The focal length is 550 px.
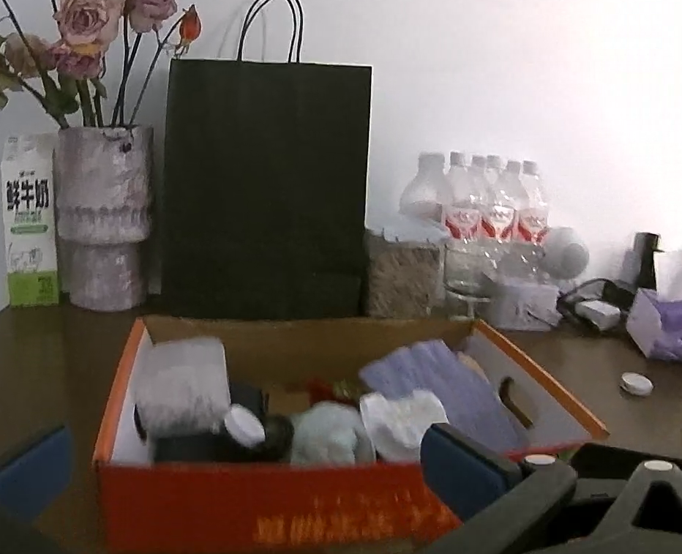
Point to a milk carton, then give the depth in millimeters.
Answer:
(30,236), 643 millimeters

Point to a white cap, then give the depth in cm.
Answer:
(244, 426), 35.3 cm

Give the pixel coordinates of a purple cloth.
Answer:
[442, 388]

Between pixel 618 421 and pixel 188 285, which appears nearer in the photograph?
pixel 618 421

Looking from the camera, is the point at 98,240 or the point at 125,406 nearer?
the point at 125,406

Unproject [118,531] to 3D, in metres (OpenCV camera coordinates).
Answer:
(-0.125, 0.149, 0.273)

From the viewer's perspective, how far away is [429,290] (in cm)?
74.6

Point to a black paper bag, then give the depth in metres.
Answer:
(264,190), 0.668 metres

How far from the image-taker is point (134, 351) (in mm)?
410

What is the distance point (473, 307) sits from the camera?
72.7 centimetres

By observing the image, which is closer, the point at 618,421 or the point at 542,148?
the point at 618,421

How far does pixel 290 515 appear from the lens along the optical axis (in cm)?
29.0

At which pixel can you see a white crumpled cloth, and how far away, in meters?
(399, 418), 0.372 meters

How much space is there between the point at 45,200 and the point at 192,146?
21.3 cm

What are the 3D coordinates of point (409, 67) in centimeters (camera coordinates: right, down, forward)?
(10.9, -30.8, 76.7)

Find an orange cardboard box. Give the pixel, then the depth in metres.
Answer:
(252,506), 0.283 metres

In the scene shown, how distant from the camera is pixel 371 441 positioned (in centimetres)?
35.3

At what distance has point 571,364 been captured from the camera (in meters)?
0.64

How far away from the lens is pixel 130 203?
2.123 feet

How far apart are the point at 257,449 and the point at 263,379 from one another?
15.6 cm

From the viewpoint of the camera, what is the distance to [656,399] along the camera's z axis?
1.823 feet

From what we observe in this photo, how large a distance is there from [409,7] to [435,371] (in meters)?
0.56

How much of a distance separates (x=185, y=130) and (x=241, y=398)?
360 mm
